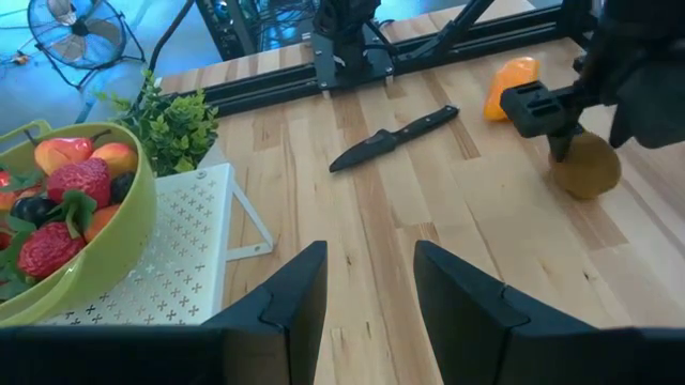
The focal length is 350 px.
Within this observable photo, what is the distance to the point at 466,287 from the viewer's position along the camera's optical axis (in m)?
0.074

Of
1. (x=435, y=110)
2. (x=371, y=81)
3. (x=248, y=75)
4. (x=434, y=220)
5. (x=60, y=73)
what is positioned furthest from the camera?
(x=60, y=73)

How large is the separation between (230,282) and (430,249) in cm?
34.4

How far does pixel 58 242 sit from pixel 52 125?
2.919m

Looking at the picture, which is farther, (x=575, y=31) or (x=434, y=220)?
(x=575, y=31)

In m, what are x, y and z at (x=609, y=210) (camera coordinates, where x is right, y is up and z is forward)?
(0.283, -0.015, 0.366)

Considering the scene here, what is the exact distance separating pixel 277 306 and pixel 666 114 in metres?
0.309

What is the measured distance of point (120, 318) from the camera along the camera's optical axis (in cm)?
23.3

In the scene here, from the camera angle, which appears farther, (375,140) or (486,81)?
(486,81)

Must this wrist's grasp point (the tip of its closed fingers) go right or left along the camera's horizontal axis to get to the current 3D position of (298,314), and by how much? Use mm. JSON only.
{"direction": "left", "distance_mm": 19}

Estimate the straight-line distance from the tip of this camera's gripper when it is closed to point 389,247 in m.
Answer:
0.282

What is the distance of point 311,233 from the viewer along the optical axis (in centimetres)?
41.6

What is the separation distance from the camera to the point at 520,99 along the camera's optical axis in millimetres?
299

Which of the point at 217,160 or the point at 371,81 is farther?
the point at 371,81

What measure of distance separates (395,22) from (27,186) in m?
0.662

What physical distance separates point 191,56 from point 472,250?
9.424ft

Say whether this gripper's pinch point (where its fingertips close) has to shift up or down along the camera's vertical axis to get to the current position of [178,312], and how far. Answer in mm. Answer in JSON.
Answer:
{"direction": "down", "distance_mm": 58}

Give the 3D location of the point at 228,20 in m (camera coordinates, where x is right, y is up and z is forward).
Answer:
(-0.741, 1.118, 2.195)

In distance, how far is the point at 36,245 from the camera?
0.188 m

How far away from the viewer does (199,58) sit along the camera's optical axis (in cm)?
260.1

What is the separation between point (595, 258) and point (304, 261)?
14.22 inches

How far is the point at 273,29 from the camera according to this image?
2402 millimetres

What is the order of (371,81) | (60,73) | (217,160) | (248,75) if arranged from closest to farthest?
(217,160)
(371,81)
(248,75)
(60,73)

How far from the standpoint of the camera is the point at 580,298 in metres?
0.317

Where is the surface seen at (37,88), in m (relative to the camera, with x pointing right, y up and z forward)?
(-2.478, 0.870, 2.770)

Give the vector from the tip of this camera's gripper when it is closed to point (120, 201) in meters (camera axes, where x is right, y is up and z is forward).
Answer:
(-0.153, 0.015, 0.110)

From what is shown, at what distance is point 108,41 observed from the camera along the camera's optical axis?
2.632 m
